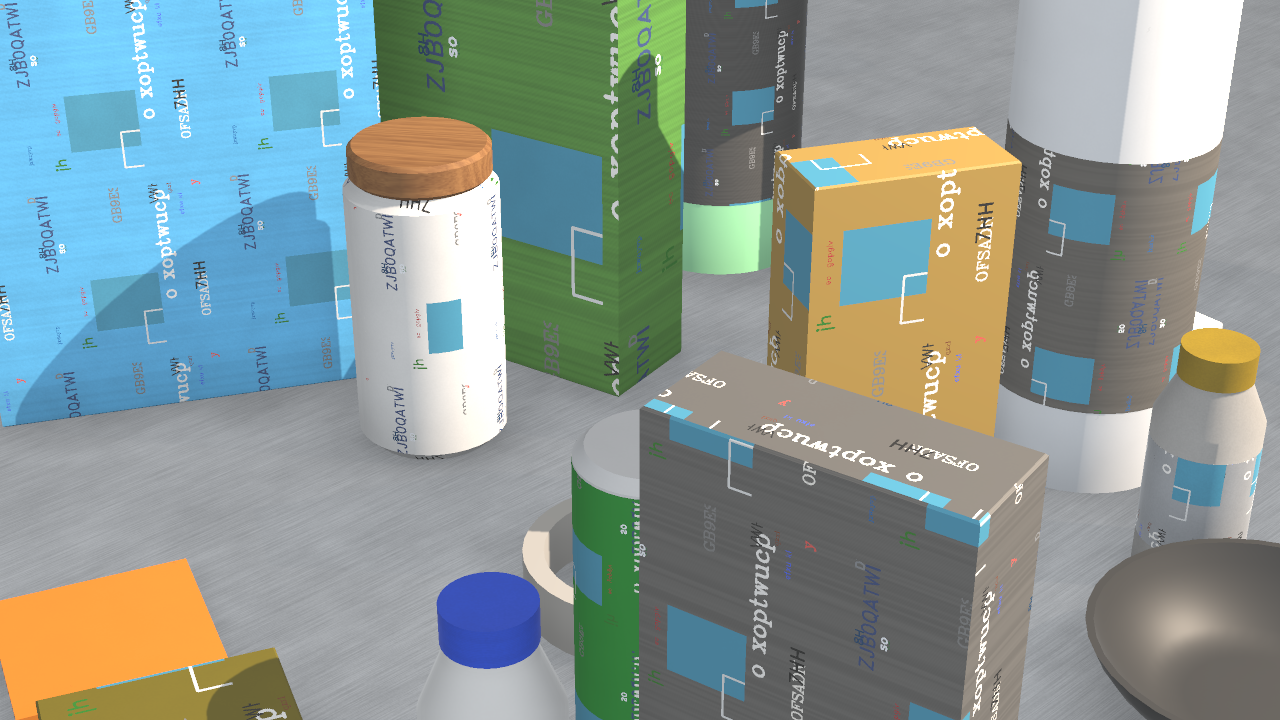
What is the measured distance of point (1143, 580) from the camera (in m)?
0.744

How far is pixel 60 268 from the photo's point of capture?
867 millimetres

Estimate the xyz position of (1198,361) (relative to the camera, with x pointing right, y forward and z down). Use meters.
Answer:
(0.215, 0.744, 0.001)

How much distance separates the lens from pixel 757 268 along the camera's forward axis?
104.5 centimetres

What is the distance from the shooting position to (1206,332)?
762 mm

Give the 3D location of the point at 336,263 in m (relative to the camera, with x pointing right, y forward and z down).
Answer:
(-0.142, 0.906, -0.045)

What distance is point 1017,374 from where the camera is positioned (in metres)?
0.839

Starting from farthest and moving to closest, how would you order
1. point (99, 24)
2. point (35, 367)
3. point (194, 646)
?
1. point (35, 367)
2. point (99, 24)
3. point (194, 646)

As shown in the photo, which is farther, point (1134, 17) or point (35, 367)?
point (35, 367)

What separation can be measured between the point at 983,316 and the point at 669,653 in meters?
0.253

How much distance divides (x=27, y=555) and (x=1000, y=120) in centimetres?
69.7

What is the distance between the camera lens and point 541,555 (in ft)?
2.494

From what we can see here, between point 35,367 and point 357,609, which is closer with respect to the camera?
point 357,609

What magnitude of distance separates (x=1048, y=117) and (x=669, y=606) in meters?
0.332

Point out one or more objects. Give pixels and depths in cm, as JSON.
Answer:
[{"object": "jar", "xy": [426, 286], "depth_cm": 82.3}]

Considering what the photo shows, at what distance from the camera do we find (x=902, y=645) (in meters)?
0.497

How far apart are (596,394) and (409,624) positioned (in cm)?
19.8

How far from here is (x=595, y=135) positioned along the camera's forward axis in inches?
34.05
